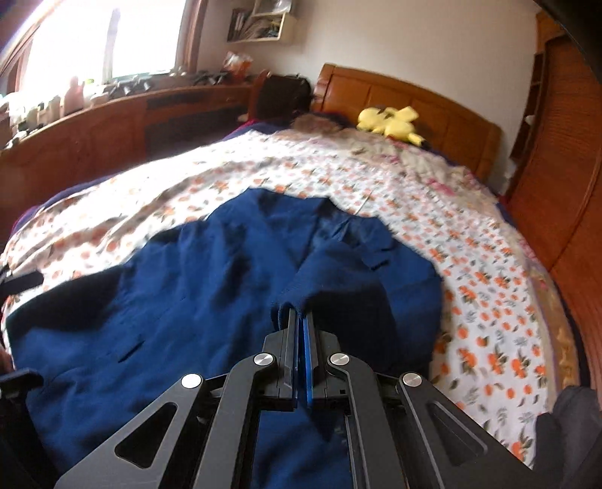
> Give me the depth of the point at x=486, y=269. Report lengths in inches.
The point at x=486, y=269 sits about 18.1 inches away.
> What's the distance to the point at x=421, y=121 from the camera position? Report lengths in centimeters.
130.9 centimeters, roughly.
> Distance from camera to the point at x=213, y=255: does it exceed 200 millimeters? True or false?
True
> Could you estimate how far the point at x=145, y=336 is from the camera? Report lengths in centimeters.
It's 22.1 centimeters away.
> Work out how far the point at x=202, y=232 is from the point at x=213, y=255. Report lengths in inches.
Just about 2.4 inches.
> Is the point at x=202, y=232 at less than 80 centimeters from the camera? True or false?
True
